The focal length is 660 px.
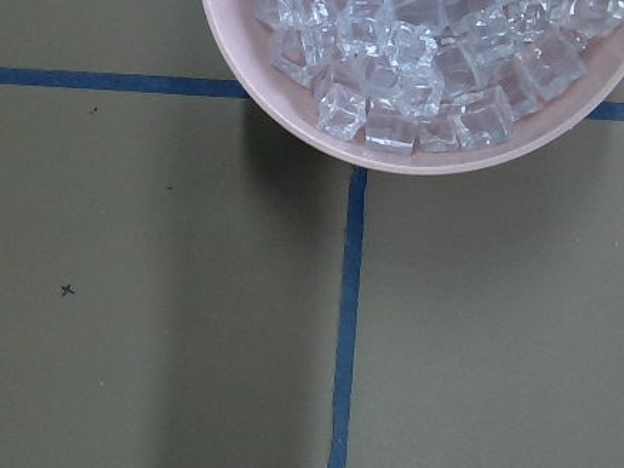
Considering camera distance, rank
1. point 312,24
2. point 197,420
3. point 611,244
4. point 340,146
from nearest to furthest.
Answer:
point 340,146 → point 312,24 → point 611,244 → point 197,420

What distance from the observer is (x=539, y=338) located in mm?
367

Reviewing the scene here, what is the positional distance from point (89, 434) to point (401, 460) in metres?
0.18

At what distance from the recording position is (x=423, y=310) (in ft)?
1.23

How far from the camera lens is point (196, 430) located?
0.39m

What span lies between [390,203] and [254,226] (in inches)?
3.14

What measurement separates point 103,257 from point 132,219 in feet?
0.09

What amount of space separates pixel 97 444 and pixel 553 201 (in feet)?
0.98

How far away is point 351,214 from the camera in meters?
0.38

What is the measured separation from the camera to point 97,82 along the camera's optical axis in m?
0.40

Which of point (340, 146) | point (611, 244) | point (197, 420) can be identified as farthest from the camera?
point (197, 420)

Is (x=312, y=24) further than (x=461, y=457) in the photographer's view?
No

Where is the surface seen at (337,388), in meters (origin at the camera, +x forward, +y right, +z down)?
(0.383, 0.015, 0.088)

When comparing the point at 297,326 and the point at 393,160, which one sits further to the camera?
the point at 297,326

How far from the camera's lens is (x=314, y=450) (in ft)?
1.26

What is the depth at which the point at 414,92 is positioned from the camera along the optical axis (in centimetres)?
31.4

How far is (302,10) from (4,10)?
0.20 meters

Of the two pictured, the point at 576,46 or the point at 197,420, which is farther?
the point at 197,420

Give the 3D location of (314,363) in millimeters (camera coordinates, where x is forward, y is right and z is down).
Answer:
(384, 2, 74)

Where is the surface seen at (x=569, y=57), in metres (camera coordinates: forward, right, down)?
(0.302, 0.122, -0.084)

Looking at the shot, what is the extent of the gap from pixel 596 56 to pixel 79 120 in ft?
0.95

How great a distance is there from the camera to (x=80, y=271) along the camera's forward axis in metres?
0.40

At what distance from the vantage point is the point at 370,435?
38.1 centimetres
